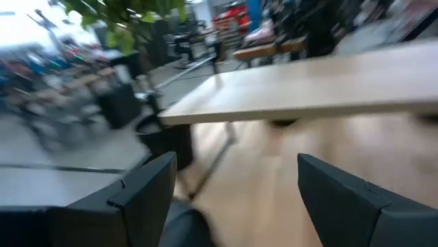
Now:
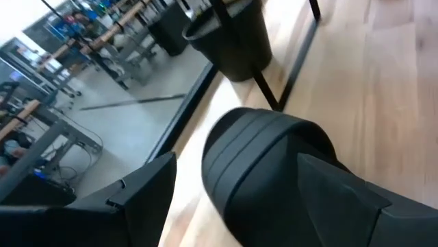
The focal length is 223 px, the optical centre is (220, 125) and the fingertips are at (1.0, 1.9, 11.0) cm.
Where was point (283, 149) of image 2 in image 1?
[181, 225]
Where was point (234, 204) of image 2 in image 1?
out of view
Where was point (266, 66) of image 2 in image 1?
[188, 165]
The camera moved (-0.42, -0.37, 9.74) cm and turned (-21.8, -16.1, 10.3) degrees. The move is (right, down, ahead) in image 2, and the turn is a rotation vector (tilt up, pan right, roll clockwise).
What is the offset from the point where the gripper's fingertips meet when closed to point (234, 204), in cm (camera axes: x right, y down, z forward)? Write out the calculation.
Match in image 1: out of view, so can't triangulate
Estimated depth ≈ 14.6 cm
Right of the camera = (x − centre x) × depth ÷ focal length = (234 − 220) × 14.6 ÷ 223 = 0.9 cm
Down from the camera = (y − centre y) × depth ÷ focal length = (204 − 125) × 14.6 ÷ 223 = 5.2 cm
From the fingertips = (right, down, depth) − fingertips = (0.9, 5.2, 14.6) − (1.0, 1.9, 11.0) = (-0.1, 3.3, 3.6) cm
Between the fingers? no
